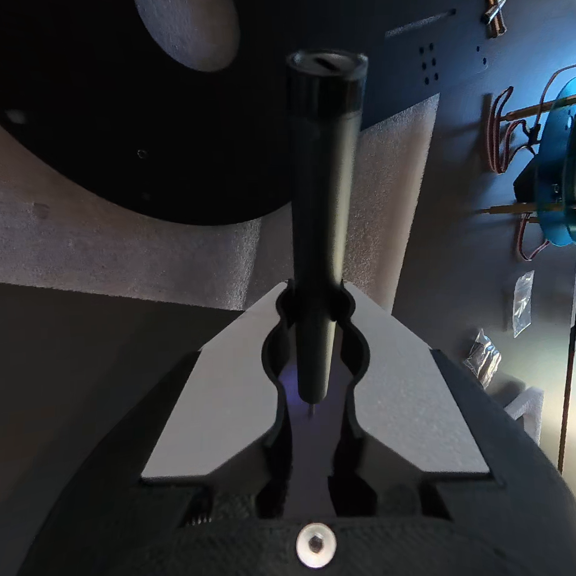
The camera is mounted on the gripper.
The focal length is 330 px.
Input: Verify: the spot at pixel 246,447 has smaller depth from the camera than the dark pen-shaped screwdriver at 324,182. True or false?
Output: True
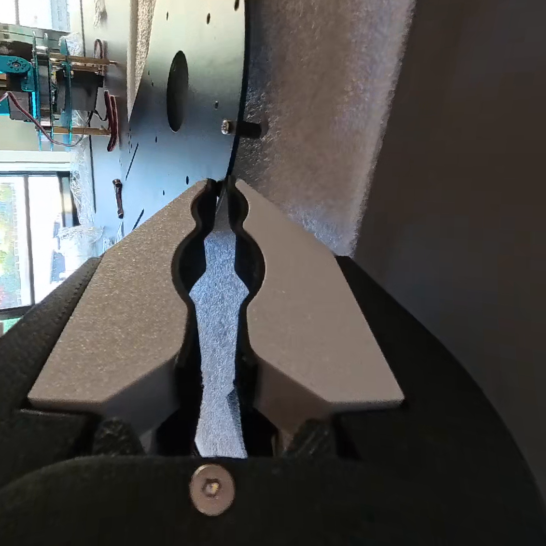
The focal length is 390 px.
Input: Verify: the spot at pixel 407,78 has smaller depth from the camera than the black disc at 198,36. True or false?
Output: True
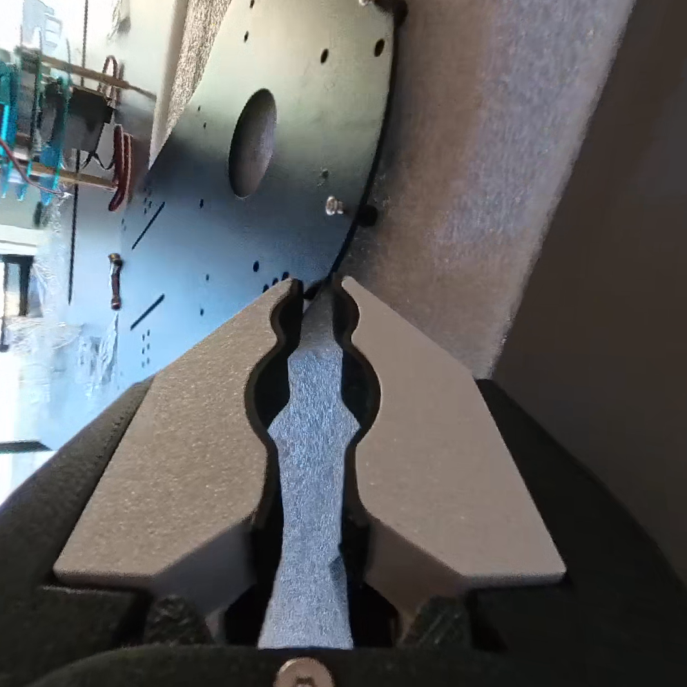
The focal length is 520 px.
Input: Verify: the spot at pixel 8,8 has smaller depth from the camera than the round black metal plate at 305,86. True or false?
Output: False
